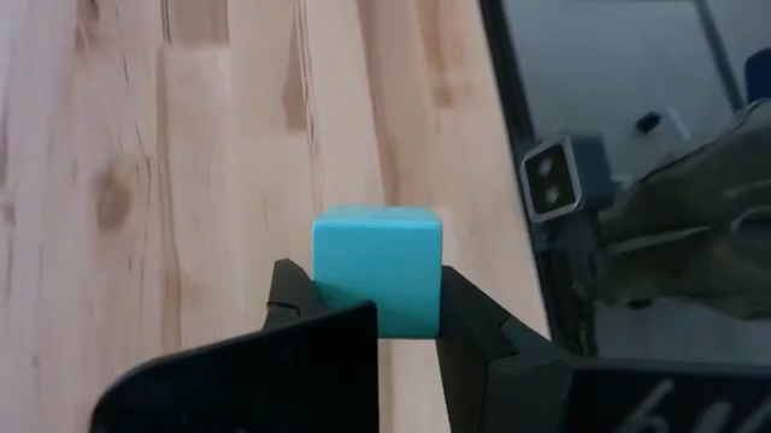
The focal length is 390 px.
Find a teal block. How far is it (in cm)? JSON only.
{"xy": [376, 242], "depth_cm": 8.9}
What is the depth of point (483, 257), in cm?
25.3
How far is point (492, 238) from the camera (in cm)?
25.7
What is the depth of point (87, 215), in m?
0.214
